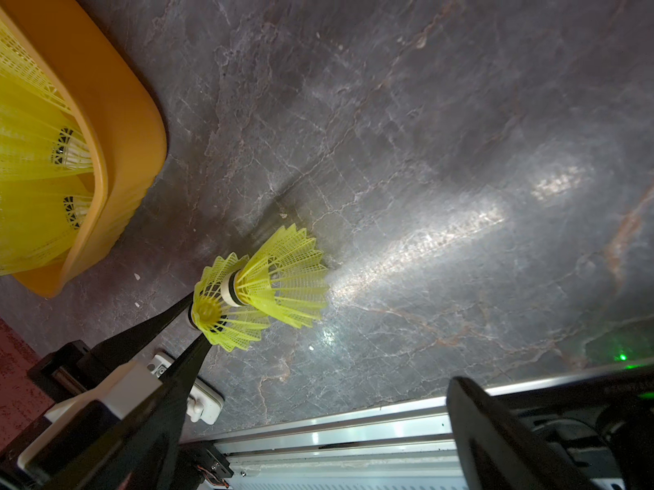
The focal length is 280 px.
Quick one: fingertip distance to the shuttlecock at pixel <231, 327> (cm)? No need to be exact.
Answer: 13cm.
